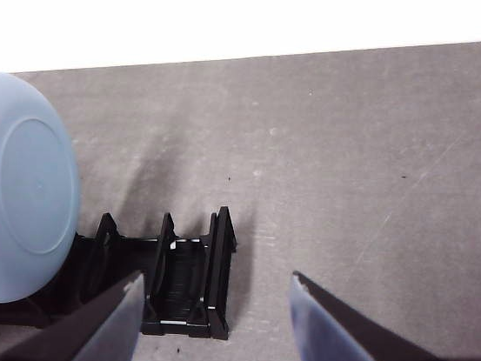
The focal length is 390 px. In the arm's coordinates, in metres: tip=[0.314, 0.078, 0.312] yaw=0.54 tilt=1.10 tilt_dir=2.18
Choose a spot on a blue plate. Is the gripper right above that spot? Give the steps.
Blue plate: pixel (6, 184)
Spot straight below the gripper: below the image
Offset right in the image ≈ -0.177 m
Offset up in the image ≈ 0.155 m
Image right, in the arm's axes = (cos(yaw), sin(yaw)) = (cos(0.54), sin(0.54)) = (0.858, 0.514)
Image up, in the arm's axes = (-sin(yaw), cos(yaw)) = (-0.514, 0.858)
Move = offset right × image right + offset up × image up = -0.177 × (0.858, 0.514) + 0.155 × (-0.514, 0.858) = (-0.232, 0.042) m
New position = tip + move = (0.314, 0.078) + (-0.232, 0.042) = (0.082, 0.120) m
Distance to move = √((-0.232)² + 0.042²) = 0.236 m
Lined up (within 0.02 m)? 0.236 ≥ 0.02, so no
